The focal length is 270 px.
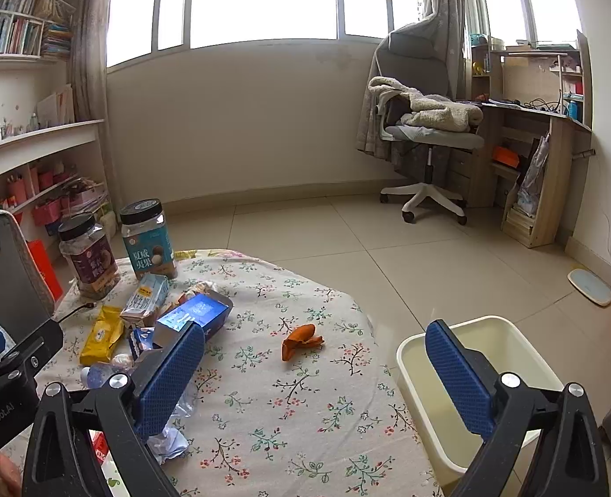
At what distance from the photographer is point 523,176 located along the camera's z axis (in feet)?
3.411

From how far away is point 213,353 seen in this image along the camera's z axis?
350mm

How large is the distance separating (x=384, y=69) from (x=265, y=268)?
1.449 m

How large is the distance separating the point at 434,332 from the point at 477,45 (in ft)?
7.377

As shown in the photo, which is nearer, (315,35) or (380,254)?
(380,254)

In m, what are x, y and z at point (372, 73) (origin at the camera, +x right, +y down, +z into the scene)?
(0.395, -1.067, 1.371)

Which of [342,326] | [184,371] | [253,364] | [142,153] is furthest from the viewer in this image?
[142,153]

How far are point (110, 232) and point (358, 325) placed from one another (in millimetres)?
1616

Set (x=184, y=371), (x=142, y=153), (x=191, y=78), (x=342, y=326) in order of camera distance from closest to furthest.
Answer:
(x=184, y=371), (x=342, y=326), (x=191, y=78), (x=142, y=153)

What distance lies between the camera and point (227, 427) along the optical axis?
24.9cm

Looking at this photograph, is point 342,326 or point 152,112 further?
point 152,112

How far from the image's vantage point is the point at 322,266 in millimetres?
1043

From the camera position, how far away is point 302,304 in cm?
44.0

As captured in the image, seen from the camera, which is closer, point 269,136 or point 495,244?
point 495,244

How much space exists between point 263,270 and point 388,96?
121.4 centimetres

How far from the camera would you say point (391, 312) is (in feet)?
2.583

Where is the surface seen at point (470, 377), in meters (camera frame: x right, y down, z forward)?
(0.053, 0.042, 0.070)

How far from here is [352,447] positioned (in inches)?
8.78

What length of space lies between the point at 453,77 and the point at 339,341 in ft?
5.986

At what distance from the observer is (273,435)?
242mm

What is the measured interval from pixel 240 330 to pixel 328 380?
158 mm

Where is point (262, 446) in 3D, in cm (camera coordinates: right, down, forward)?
(-4.7, 20.8, 22.9)

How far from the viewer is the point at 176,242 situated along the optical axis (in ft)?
4.312
